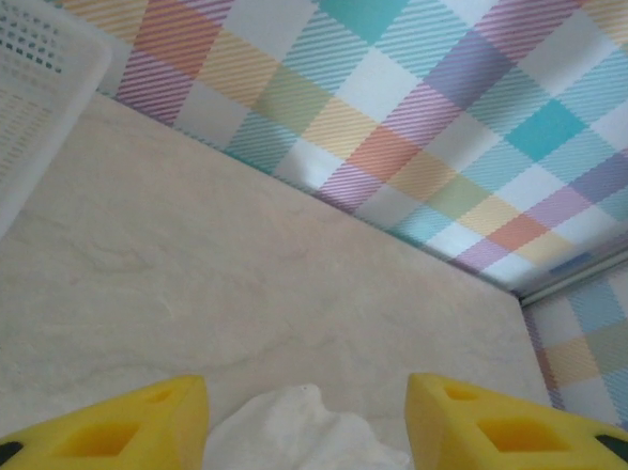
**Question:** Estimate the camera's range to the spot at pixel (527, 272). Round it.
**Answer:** 37 in

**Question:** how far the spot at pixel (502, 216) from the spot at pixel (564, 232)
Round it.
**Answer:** 6 in

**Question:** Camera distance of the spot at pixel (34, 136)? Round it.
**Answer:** 19 in

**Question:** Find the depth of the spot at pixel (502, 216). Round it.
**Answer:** 31 in

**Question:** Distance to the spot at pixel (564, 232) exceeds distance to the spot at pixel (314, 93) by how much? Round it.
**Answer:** 9 in

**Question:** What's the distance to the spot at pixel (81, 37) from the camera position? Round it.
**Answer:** 18 in

